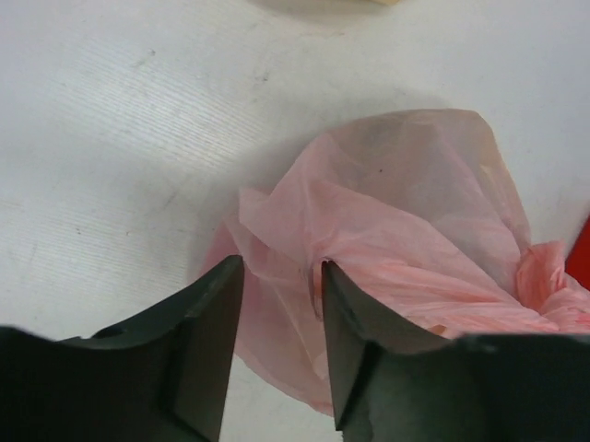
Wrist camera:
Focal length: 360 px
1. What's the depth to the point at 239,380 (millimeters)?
Approx. 374 millimeters
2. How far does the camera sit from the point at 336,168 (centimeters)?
Approx. 35.2 centimeters
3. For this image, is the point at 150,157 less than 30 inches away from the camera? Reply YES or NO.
YES
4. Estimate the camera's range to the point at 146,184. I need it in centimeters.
Approx. 31.4 centimeters
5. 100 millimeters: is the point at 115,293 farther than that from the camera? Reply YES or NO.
YES
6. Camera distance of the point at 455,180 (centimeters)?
Approx. 39.9 centimeters
